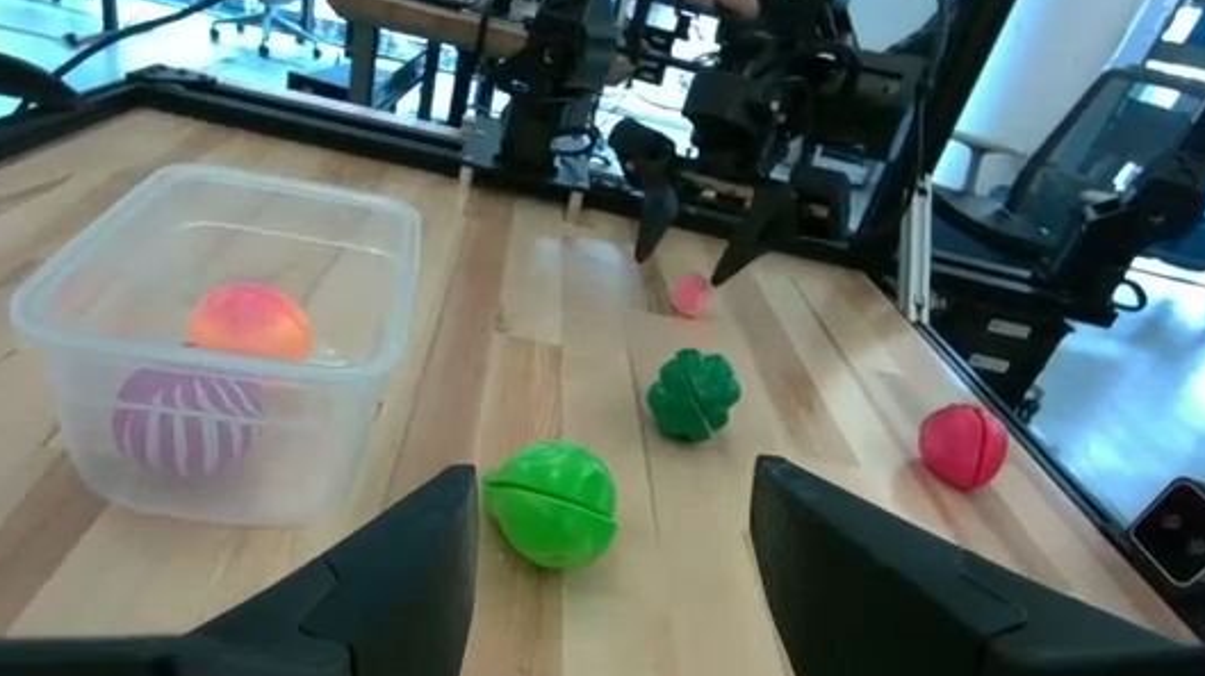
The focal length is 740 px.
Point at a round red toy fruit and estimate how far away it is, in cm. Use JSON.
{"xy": [962, 433], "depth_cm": 42.3}
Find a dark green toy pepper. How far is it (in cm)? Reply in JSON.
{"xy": [695, 392], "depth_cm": 38.8}
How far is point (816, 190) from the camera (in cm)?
51.1
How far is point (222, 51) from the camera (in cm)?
339.7
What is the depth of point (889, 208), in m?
0.732
